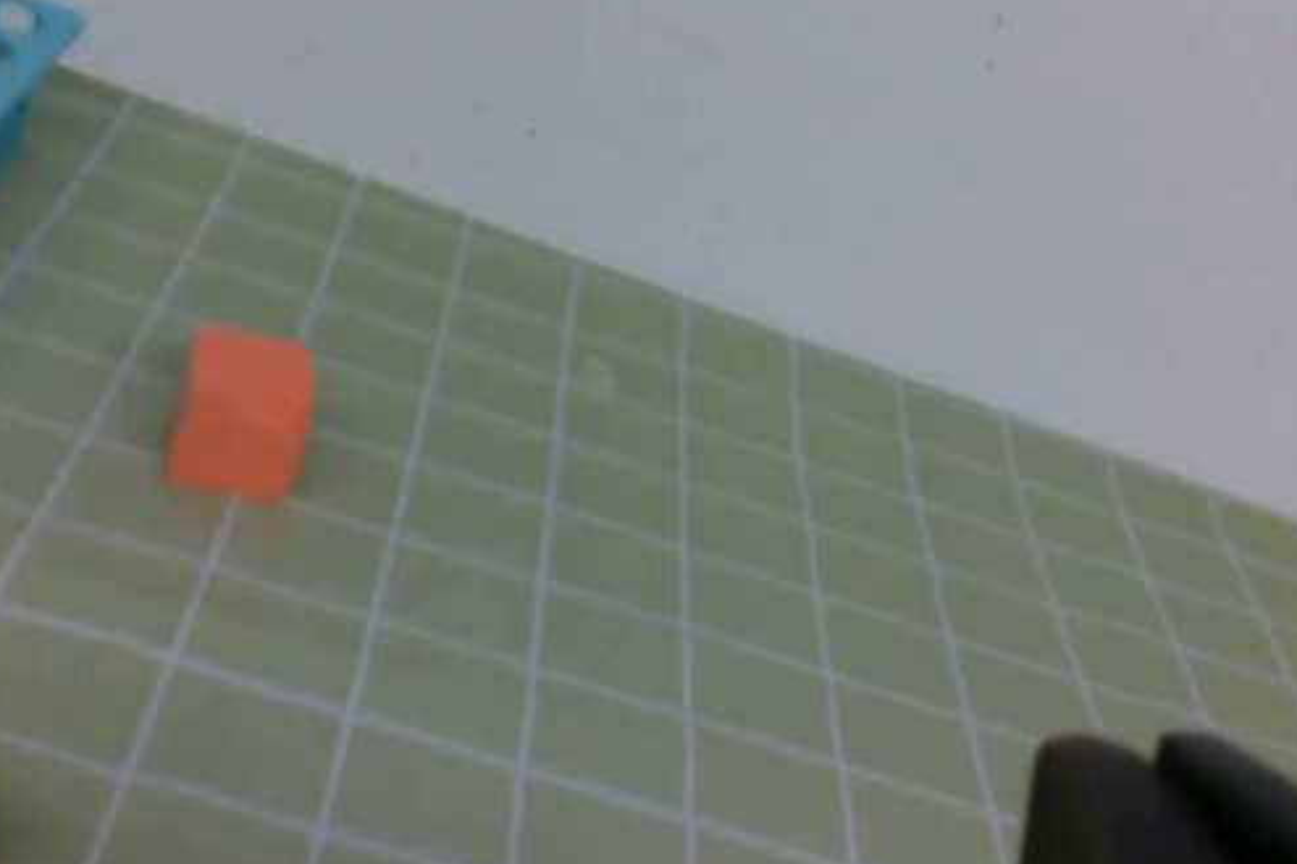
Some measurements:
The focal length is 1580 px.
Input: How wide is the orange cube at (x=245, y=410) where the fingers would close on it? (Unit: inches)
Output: approx. 1.5 in
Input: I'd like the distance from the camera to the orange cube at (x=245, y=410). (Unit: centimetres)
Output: approx. 46.8 cm
